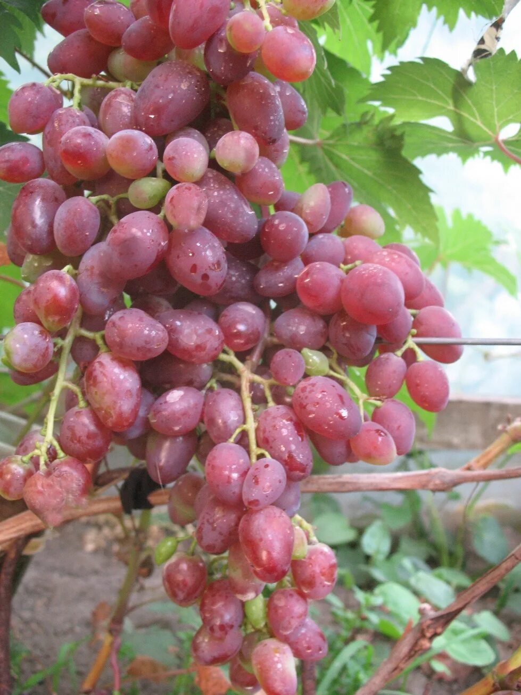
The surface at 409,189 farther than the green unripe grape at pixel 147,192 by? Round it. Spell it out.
six inches
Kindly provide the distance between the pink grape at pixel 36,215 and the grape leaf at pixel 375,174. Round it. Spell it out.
eight inches
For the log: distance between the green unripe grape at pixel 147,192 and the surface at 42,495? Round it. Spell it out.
four inches
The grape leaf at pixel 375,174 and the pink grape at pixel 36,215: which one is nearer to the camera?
the pink grape
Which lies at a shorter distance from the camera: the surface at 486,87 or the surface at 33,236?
the surface at 33,236
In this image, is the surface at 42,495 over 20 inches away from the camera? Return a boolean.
false
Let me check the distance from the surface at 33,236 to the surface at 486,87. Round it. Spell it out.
nine inches
